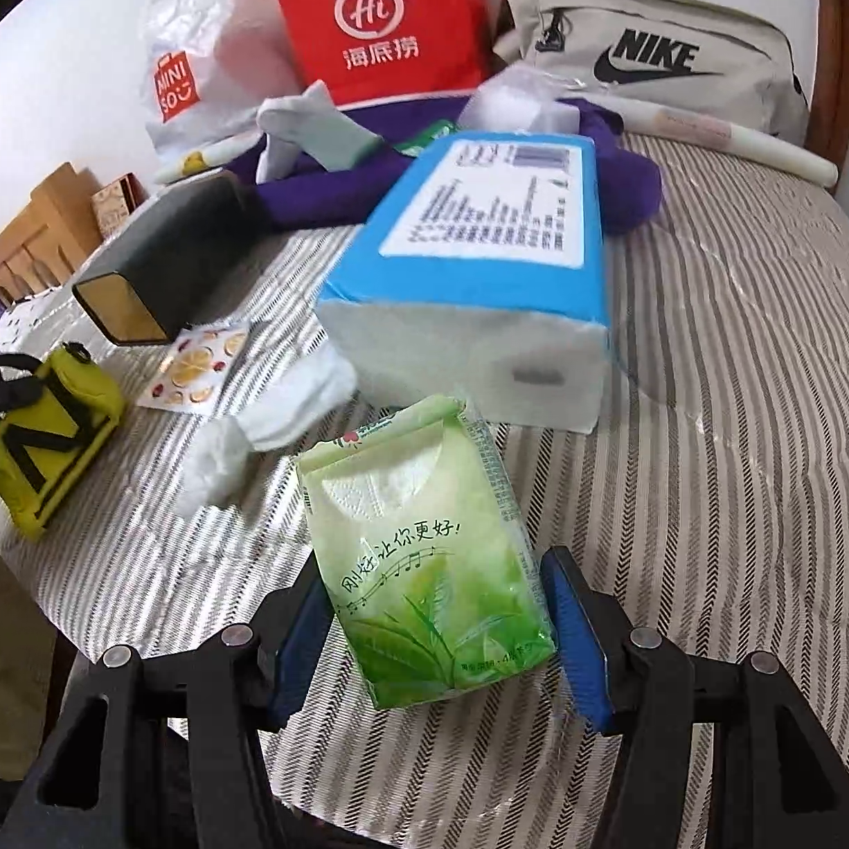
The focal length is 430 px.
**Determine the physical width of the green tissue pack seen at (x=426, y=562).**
52 mm

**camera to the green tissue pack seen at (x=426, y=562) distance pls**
100 mm

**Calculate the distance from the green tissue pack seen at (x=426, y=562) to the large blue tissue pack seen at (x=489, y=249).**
91 mm

